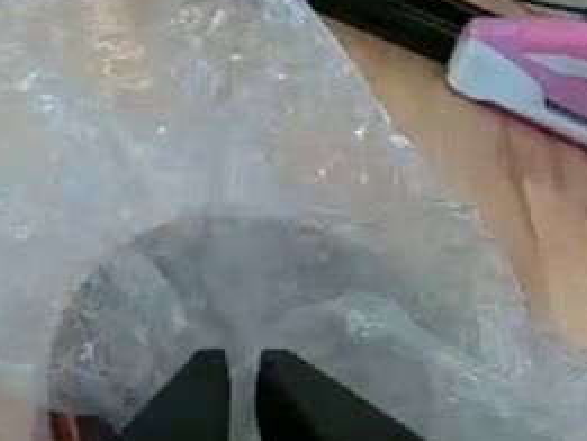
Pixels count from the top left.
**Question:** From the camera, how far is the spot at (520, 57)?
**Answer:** 0.489 m

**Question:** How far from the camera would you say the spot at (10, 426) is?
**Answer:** 0.205 m

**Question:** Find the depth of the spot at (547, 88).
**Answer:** 0.499 m

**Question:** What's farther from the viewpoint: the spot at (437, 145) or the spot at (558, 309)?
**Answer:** the spot at (437, 145)

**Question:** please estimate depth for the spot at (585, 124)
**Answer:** 0.510 m

